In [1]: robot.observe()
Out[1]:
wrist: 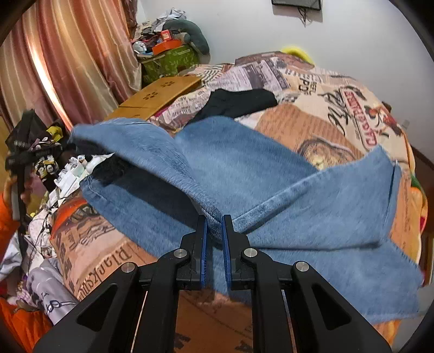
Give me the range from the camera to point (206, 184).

0.192 m.

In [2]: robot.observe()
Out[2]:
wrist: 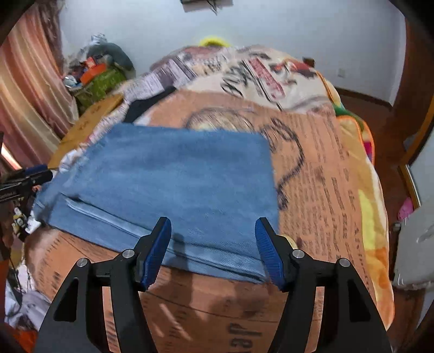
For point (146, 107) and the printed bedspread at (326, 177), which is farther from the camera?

Point (146, 107).

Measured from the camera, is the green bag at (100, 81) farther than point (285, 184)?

Yes.

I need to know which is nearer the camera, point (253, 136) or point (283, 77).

Point (253, 136).

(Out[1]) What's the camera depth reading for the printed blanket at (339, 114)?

0.308 m.

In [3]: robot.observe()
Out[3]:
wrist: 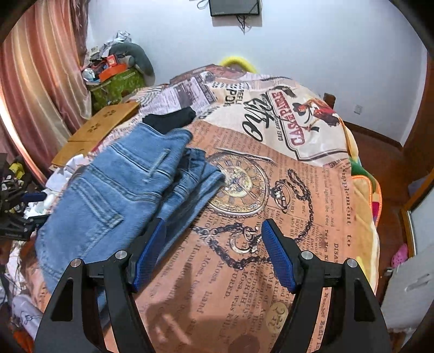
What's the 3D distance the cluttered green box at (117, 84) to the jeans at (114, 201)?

1.583 m.

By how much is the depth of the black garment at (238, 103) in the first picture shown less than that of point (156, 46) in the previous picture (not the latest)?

0.701 m.

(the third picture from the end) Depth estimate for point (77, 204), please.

0.198 m.

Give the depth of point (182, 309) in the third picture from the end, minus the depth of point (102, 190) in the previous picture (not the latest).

-0.085 m.

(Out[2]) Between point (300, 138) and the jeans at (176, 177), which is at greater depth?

Point (300, 138).

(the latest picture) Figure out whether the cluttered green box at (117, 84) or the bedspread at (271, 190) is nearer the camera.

The bedspread.

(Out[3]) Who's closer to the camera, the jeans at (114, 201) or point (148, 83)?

The jeans at (114, 201).

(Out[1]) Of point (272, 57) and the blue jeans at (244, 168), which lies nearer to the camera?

The blue jeans at (244, 168).

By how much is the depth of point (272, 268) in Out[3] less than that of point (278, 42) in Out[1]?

0.808 m.

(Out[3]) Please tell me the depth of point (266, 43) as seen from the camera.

1.002 m.

